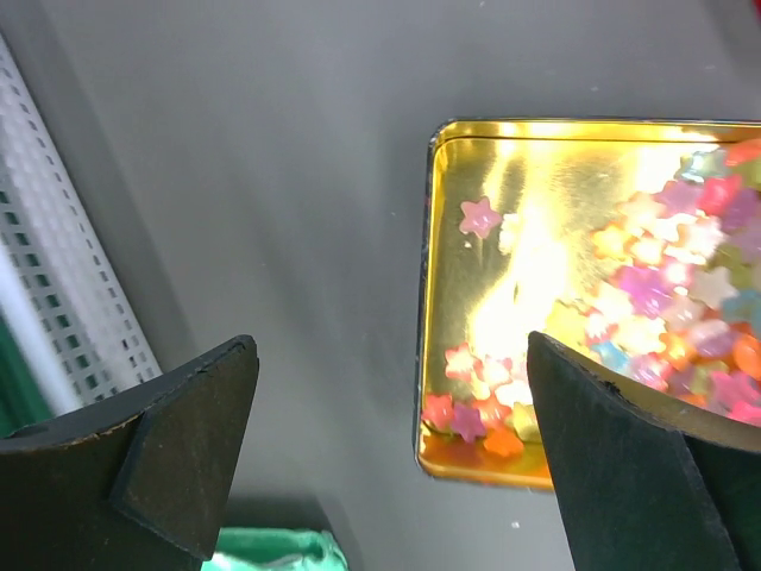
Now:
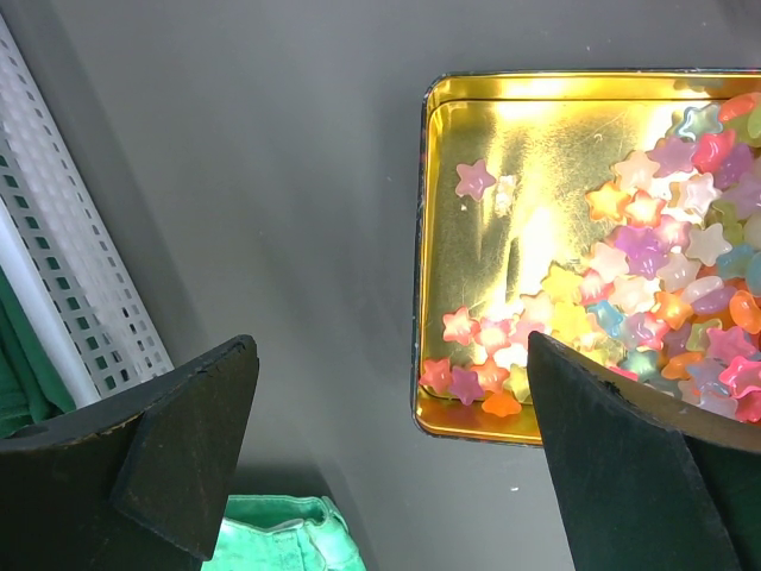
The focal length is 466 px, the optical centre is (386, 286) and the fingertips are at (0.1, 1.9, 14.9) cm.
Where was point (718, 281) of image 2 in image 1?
[722, 325]
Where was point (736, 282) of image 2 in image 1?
[741, 326]
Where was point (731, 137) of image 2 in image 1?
[738, 181]
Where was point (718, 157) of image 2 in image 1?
[724, 201]
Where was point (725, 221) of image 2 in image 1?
[731, 265]
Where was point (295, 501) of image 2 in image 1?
[294, 536]
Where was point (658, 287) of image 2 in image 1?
[663, 328]
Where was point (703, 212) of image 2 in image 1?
[707, 254]
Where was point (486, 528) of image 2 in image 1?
[487, 564]
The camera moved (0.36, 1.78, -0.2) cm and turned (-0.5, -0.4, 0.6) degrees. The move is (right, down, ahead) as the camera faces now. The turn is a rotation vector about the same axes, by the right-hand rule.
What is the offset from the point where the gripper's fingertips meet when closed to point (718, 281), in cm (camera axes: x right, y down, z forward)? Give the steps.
Same point in image 1: (722, 325)
Lens distortion: small
Corrected for the turn = (722, 325) rotated by (0.5, 0.4, -0.6) degrees = (727, 318)
Shift in y = 318 - 281 = 37 px
Pixels from centre = 318 - 286 = 32 px
Depth = (focal length · move down - pixels from centre · move ahead) / shift = (466 · 1.78 - 32 · (-0.2)) / 37 = (829.48 - (-6.4)) / 37 = 835.88 / 37 = 22.6 cm
Right of the camera ≈ 16.3 cm
Down from the camera ≈ -0.2 cm
From the fingertips = (right, down, depth) - fingertips = (16.3, -0.2, 22.6) - (0.1, 1.9, 14.9) = (16.2, -2.1, 7.7) cm
Between the fingers? no
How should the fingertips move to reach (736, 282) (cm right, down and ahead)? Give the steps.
Same point in image 1: (741, 326)
Lens distortion: small
Corrected for the turn = (741, 326) rotated by (0.5, 0.4, -0.6) degrees = (746, 318)
Shift in y = 318 - 282 = 36 px
Pixels from centre = 318 - 286 = 32 px
Depth = (focal length · move down - pixels from centre · move ahead) / shift = (466 · 1.78 - 32 · (-0.2)) / 36 = (829.48 - (-6.4)) / 36 = 835.88 / 36 = 23.2 cm
Right of the camera ≈ 17.7 cm
Down from the camera ≈ -0.2 cm
From the fingertips = (right, down, depth) - fingertips = (17.7, -0.2, 23.2) - (0.1, 1.9, 14.9) = (17.6, -2.1, 8.3) cm
Between the fingers? no
